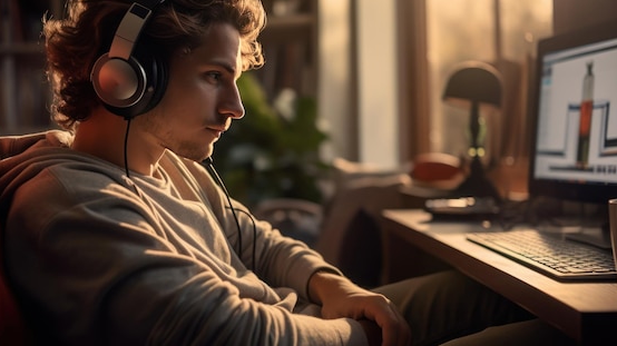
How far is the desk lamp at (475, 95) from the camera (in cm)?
174.3
